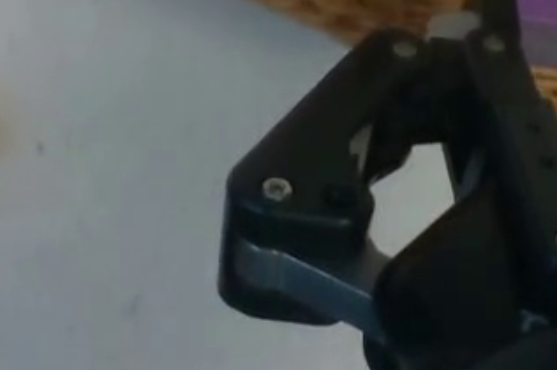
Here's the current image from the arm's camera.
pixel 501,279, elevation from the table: 247 mm.
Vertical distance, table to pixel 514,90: 211 mm.
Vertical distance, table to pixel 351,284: 238 mm.
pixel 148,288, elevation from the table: 0 mm.
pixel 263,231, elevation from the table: 231 mm.
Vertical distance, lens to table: 355 mm.
